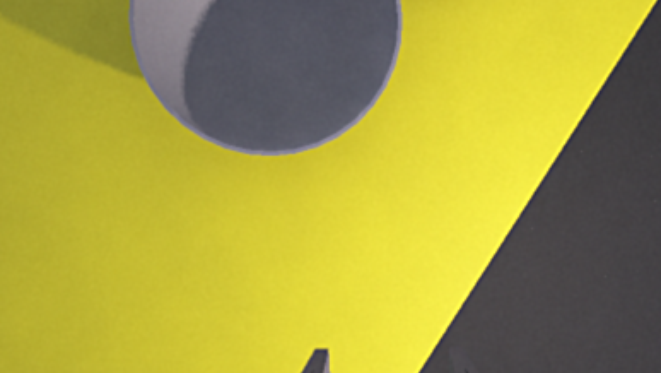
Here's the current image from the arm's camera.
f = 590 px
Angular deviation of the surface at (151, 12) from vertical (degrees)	20
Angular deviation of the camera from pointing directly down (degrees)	2
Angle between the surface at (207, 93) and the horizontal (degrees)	48
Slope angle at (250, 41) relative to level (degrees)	0
